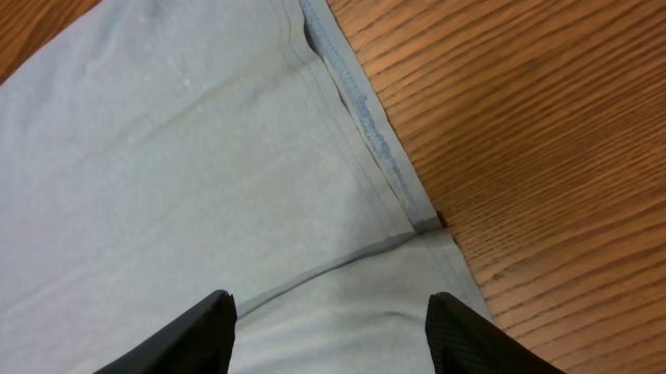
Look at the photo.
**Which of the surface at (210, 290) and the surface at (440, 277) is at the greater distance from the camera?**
The surface at (210, 290)

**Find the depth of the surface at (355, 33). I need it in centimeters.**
Roughly 18.8 centimetres

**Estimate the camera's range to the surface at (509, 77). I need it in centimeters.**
Roughly 17.7 centimetres

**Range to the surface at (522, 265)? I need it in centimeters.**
Roughly 19.7 centimetres

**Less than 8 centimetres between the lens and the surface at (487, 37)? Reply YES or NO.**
NO

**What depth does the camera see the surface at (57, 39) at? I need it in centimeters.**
Roughly 22.5 centimetres

